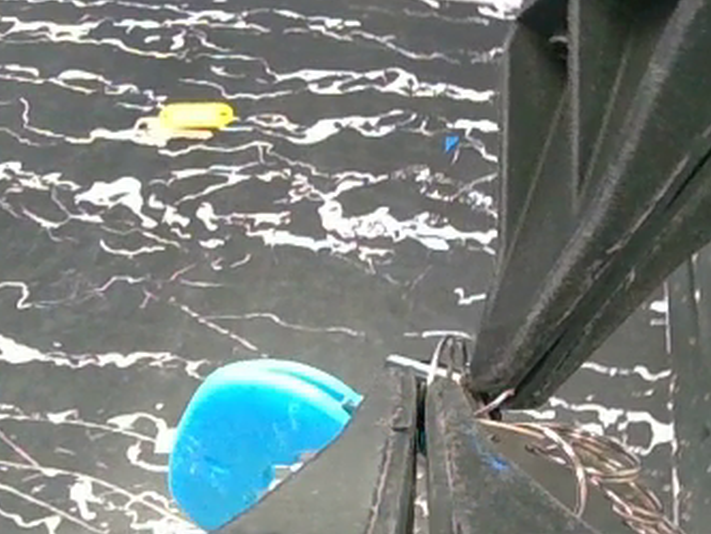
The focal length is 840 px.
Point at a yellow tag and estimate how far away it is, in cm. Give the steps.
Pixel: (178, 116)
Edges: (159, 117), (235, 117)
Apparent span = 235 - 159 = 76 px
Physical span ~ 5.2 cm
Depth = focal length * physical span / apparent span = 840 * 5.2 / 76 = 57.5 cm
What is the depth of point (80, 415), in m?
0.43
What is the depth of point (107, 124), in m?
0.57
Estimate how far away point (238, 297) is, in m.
0.48
